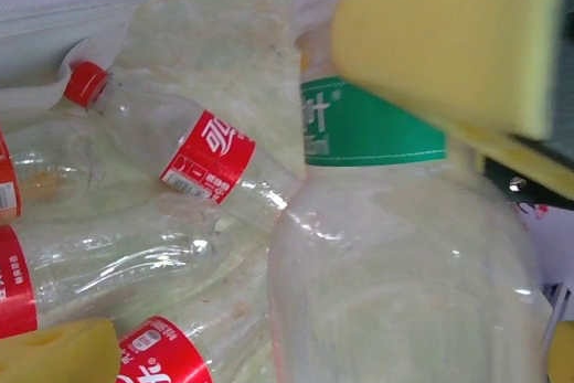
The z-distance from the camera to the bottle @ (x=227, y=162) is 30.6 centimetres.
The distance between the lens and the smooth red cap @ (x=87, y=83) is 28.7 centimetres.
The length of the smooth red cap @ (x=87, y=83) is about 3.0 centimetres.
